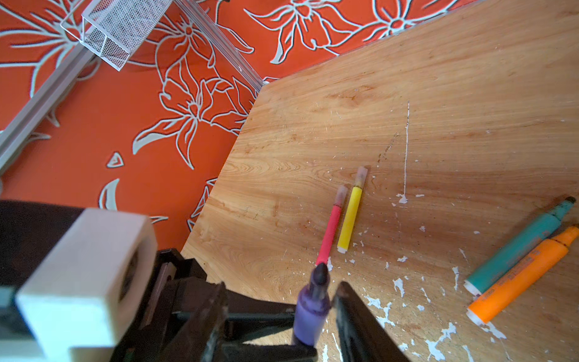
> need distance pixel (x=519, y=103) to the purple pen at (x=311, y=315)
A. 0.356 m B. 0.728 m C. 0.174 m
A. 0.356 m
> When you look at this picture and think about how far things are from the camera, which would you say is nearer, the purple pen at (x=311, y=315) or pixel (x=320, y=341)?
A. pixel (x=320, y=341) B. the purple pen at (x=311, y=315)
B. the purple pen at (x=311, y=315)
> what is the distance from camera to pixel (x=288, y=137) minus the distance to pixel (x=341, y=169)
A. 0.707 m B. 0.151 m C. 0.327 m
B. 0.151 m
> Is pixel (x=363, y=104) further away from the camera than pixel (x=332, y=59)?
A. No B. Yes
A. No
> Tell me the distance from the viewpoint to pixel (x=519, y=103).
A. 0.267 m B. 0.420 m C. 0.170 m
A. 0.267 m
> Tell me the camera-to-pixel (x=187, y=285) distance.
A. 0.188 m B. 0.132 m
B. 0.132 m
